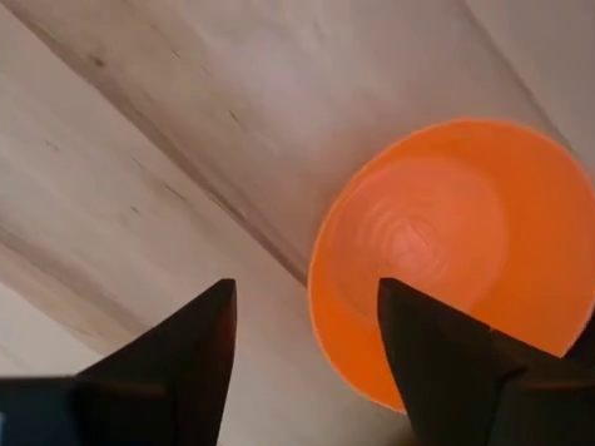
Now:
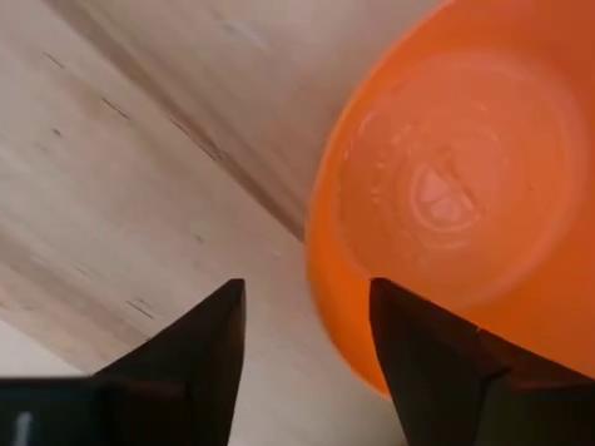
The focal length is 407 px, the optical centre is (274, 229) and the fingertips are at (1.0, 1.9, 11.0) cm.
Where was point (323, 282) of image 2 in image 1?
[318, 315]
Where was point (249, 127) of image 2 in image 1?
[268, 205]
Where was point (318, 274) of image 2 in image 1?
[315, 309]
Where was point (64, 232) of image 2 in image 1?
[131, 277]
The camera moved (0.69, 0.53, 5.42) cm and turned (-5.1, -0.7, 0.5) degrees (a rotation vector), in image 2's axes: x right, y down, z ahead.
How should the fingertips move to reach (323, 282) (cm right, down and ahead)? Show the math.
In image 1: (318, 315)
Lens distortion: small
Without the rotation = (318, 315) rotated by (5.1, 0.7, -0.5) degrees = (323, 277)
Parallax in y = 277 - 282 = -5 px, too small to triangulate
Depth ~ 12.6 cm
Right of the camera = (x - centre x) * depth / focal length = (323 - 274) * 12.6 / 407 = 1.5 cm
Down from the camera = (y - centre y) * depth / focal length = (282 - 229) * 12.6 / 407 = 1.6 cm
Offset = (right, down, depth) - fingertips = (1.5, 1.6, 12.6) - (1.0, 1.9, 11.0) = (0.5, -0.3, 1.6) cm
Between the fingers? no
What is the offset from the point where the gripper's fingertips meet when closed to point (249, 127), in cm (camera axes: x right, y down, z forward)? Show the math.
In image 1: (268, 205)
Lens distortion: small
Without the rotation = (268, 205) rotated by (5.1, 0.7, -0.5) degrees = (273, 168)
Parallax in y = 168 - 127 = 41 px
Pixels from centre = 168 - 229 = -61 px
Depth = (focal length * move down - pixels from centre * move ahead) / parallax = (407 * 0.53 - (-61) * 5.42) / 41 = (215.71 - (-330.62)) / 41 = 546.33 / 41 = 13.3 cm
Right of the camera = (x - centre x) * depth / focal length = (249 - 274) * 13.3 / 407 = -0.8 cm
Down from the camera = (y - centre y) * depth / focal length = (127 - 229) * 13.3 / 407 = -3.3 cm
Offset = (right, down, depth) - fingertips = (-0.8, -3.3, 13.3) - (1.0, 1.9, 11.0) = (-1.8, -5.2, 2.3) cm
Between the fingers? no
